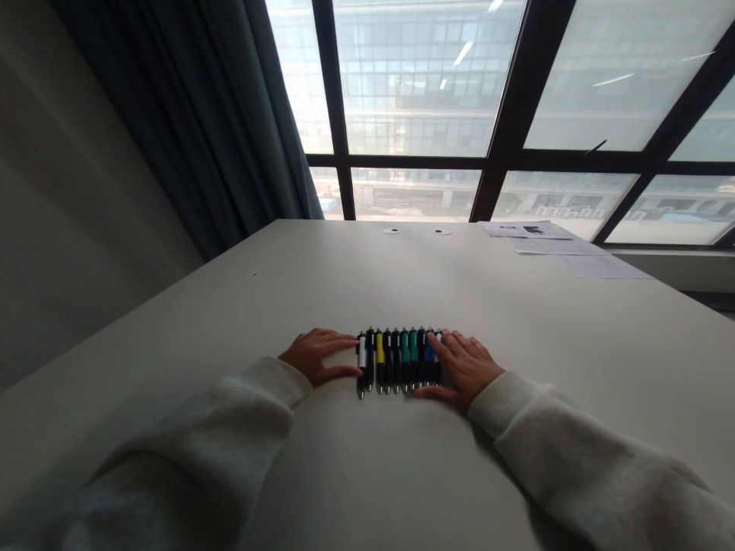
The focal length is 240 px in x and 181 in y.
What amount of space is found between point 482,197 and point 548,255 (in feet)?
2.64

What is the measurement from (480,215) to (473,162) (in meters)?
0.38

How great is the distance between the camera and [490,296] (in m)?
0.52

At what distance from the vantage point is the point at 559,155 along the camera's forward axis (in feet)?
3.84

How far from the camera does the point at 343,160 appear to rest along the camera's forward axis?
126.4 cm

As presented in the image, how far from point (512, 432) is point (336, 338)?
10.34 inches

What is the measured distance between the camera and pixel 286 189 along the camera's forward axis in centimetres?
124.1

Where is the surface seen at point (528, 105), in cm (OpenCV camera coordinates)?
(73.8, -103.4, 100.0)

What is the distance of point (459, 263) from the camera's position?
26.52 inches

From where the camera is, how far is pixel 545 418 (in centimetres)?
22.5

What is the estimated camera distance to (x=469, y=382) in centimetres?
29.5

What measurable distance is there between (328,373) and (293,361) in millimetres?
55

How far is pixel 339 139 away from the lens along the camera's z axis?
1223 mm

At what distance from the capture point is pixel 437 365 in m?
0.36

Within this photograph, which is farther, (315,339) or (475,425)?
(315,339)

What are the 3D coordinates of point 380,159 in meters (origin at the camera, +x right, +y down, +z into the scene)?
(0.074, -0.789, 1.223)

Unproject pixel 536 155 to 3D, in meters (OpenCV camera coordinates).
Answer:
(0.897, -0.845, 1.159)

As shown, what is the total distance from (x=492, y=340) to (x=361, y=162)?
129.6 centimetres

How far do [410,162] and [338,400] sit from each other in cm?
137.3
